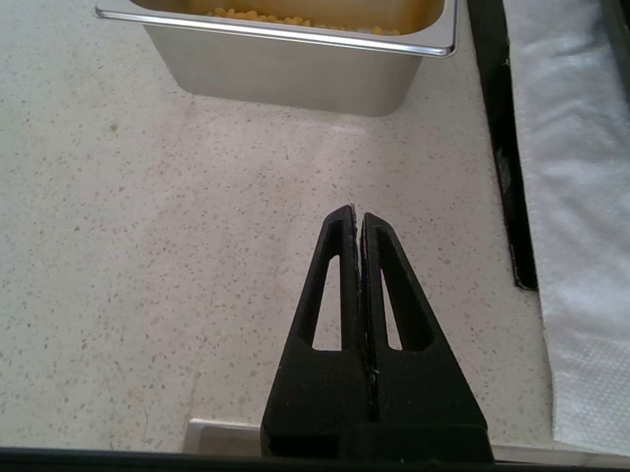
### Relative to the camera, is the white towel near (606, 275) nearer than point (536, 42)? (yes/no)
yes

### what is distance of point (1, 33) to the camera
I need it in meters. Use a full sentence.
The distance between the lens and point (1, 33) is 0.391 m.

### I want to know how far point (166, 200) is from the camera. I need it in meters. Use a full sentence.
The camera's distance to point (166, 200) comes out to 0.305 m.

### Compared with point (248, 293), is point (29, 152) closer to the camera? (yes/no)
no

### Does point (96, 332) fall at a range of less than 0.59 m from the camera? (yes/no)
yes

